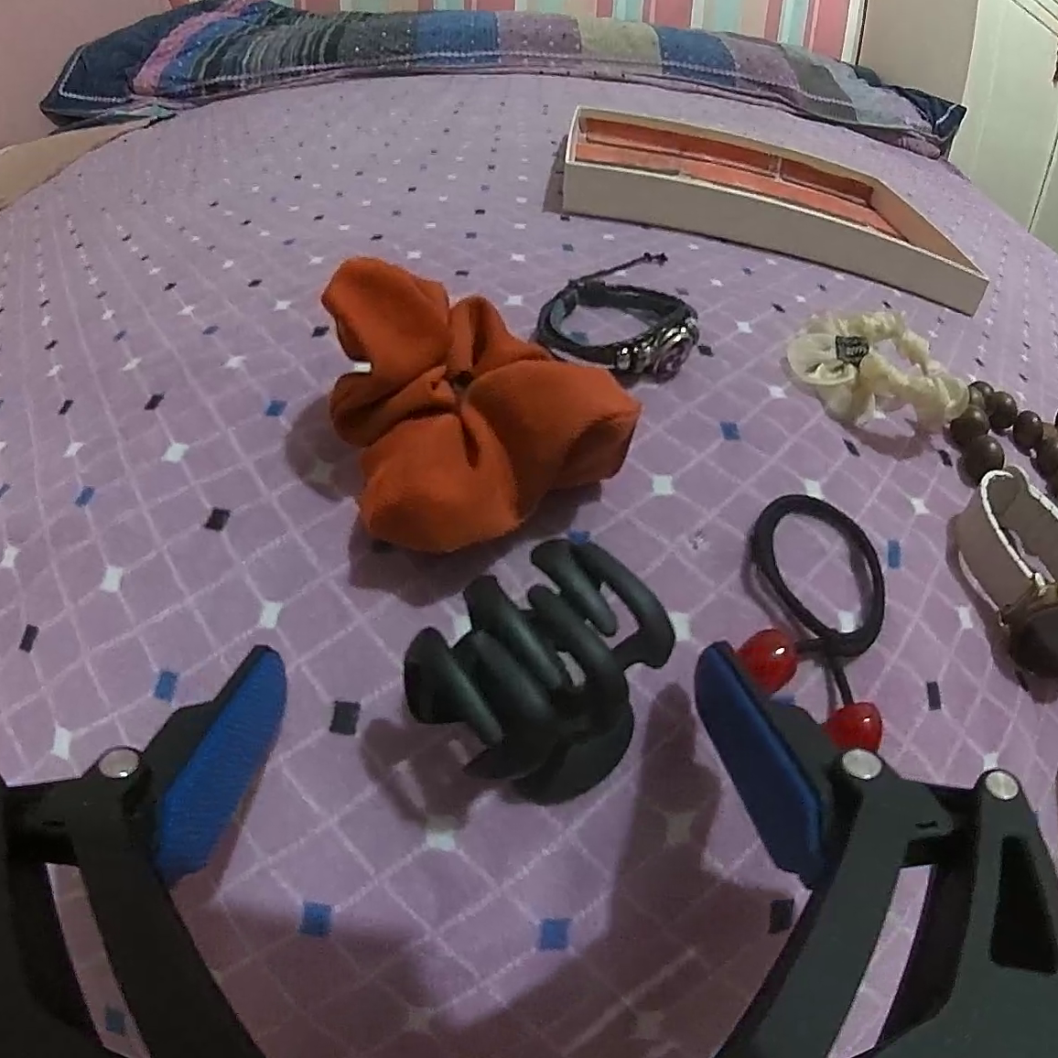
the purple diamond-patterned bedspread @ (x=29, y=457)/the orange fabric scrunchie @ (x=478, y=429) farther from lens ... purple diamond-patterned bedspread
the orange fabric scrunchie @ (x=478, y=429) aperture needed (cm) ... 7.8
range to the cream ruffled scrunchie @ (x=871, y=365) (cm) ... 17.8
